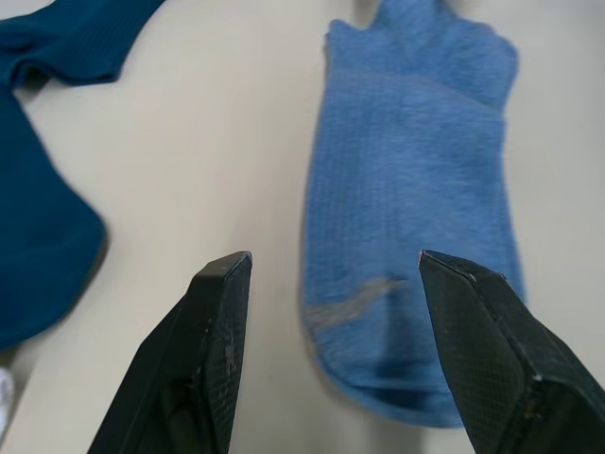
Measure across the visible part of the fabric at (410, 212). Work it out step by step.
Real size ~ 8.1 cm
Endpoints: (307, 209), (508, 215)
Size in pixels = sqrt((508 - 307)**2 + (215 - 209)**2) = 201 px
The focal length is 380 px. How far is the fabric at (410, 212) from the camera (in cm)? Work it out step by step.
Distance from the camera = focal length * real size / size in pixels = 380 * 8.1 / 201 = 15.3 cm
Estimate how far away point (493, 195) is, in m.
0.15
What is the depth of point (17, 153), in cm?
19.8
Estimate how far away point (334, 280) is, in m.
0.13
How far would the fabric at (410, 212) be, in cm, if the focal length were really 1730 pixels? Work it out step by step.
Distance from the camera = focal length * real size / size in pixels = 1730 * 8.1 / 201 = 69.7 cm
